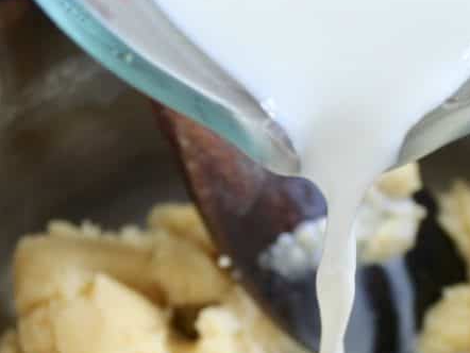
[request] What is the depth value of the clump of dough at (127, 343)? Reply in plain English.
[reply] The camera is 42.2 cm from the clump of dough at (127, 343).
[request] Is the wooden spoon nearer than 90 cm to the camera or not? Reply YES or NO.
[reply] YES.
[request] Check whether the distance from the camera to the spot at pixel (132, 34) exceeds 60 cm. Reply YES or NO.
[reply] NO.
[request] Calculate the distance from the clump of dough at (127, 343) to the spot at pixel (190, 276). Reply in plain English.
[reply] Just about 2.6 cm.
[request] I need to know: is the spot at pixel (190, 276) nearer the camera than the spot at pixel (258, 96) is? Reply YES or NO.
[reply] NO.
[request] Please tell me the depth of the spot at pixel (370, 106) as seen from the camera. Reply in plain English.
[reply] About 36.7 cm.
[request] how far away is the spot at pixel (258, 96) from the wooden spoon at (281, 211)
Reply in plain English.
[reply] They're about 7.2 cm apart.
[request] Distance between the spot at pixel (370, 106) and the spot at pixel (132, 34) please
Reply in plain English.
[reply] About 4.3 cm apart.
